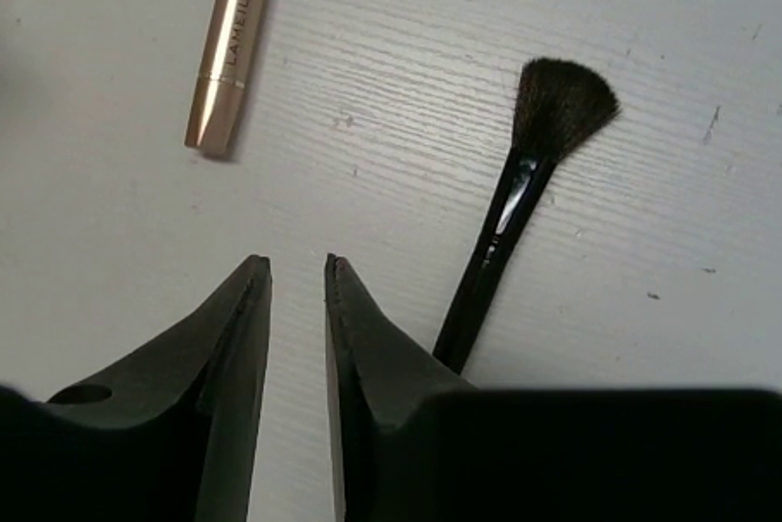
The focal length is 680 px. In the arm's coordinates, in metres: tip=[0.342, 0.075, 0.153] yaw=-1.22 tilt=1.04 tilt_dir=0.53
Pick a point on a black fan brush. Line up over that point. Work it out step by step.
Black fan brush: pixel (564, 102)
Going straight down, the gripper lands at: (406, 278)
Offset right in the image ≈ 0.064 m
Offset up in the image ≈ 0.068 m
Image right, in the arm's axes = (cos(yaw), sin(yaw)) = (cos(-1.22), sin(-1.22)) = (0.344, -0.939)
Image up, in the arm's axes = (-sin(yaw), cos(yaw)) = (0.939, 0.344)
Move = offset right · image right + offset up · image up = 0.064 · (0.344, -0.939) + 0.068 · (0.939, 0.344) = (0.086, -0.037) m
New position = tip + move = (0.342, 0.075) + (0.086, -0.037) = (0.428, 0.038) m
Distance to move = √(0.086² + (-0.037)²) = 0.094 m
Lined up before moving (within 0.02 m)? 0.094 ≥ 0.02, so no
